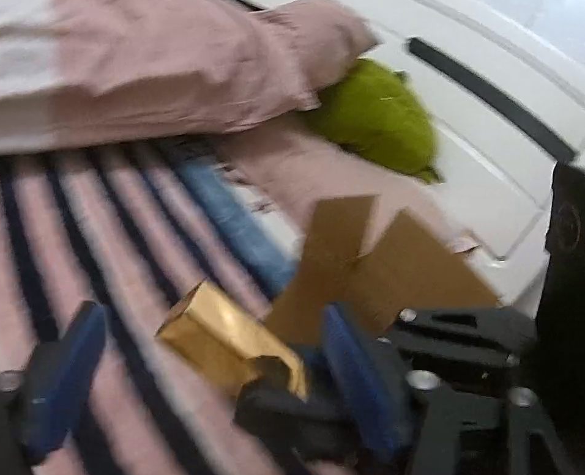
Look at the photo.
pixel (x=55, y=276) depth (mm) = 300
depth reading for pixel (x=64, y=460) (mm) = 189
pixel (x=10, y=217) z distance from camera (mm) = 314
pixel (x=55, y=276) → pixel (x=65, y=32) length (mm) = 318
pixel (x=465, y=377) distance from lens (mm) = 140
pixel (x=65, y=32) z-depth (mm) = 362
